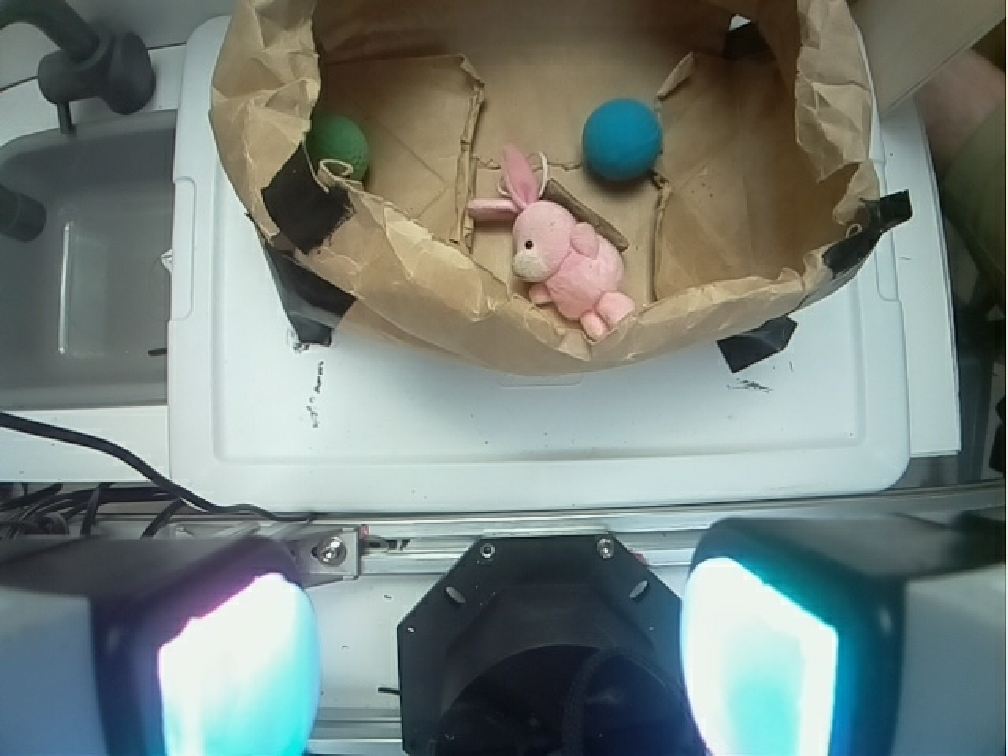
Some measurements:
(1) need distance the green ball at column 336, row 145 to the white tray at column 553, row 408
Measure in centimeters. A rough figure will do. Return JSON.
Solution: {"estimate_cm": 17}
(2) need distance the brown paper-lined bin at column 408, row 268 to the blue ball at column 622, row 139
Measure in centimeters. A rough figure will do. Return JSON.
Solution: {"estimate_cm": 16}
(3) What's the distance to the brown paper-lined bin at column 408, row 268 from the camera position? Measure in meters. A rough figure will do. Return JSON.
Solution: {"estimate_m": 0.16}
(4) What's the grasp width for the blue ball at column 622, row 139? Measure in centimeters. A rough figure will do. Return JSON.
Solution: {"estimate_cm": 4}
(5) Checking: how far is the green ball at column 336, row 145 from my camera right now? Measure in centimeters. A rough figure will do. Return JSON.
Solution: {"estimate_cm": 26}
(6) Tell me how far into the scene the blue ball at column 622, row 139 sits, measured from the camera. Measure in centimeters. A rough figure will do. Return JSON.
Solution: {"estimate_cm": 26}
